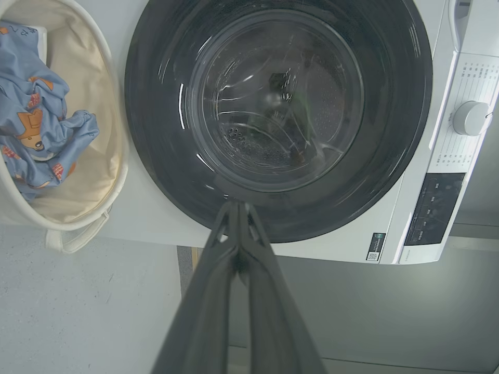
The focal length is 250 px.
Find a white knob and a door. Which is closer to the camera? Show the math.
White knob: at (471, 118), depth ≈ 41.2 cm
Door: at (277, 114), depth ≈ 48.7 cm
Compare the depths: 41.2 < 48.7
Closer to the camera: white knob
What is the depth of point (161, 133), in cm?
46.7
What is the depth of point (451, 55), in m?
0.38
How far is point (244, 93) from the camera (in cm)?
48.4
